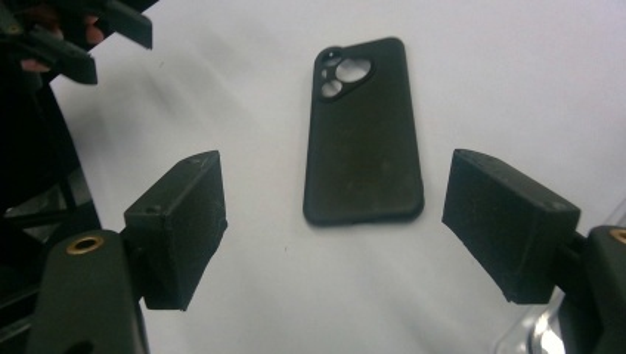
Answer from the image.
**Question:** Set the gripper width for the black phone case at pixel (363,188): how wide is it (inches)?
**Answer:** 3.0 in

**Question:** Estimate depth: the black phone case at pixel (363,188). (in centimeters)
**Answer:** 20.8 cm

